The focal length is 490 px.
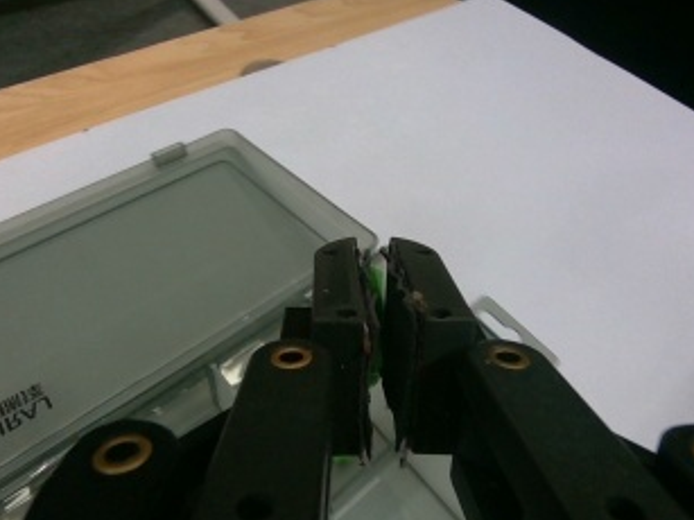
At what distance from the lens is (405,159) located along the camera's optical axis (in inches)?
12.76

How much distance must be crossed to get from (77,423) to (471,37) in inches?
16.25

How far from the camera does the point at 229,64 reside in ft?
1.28

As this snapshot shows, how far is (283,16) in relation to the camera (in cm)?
44.6

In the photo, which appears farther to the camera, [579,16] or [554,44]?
[579,16]

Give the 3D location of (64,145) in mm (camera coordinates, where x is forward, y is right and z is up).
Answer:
(288, -171, 69)

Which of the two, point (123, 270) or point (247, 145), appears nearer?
point (123, 270)

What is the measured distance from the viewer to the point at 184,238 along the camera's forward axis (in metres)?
0.25

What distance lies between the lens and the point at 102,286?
0.23 m

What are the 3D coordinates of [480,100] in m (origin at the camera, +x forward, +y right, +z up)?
(0.374, 0.100, 0.120)

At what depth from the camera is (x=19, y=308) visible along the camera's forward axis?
8.54 inches

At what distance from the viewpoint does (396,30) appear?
1.376ft

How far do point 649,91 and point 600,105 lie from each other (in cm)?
5.7

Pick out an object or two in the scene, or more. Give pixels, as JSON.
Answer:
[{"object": "clear lid", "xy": [89, 308]}]

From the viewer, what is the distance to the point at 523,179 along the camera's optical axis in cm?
32.7

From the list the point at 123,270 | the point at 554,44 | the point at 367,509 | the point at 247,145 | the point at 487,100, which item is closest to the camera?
the point at 367,509

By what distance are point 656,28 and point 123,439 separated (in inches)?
24.24

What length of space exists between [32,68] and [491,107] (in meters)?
1.41
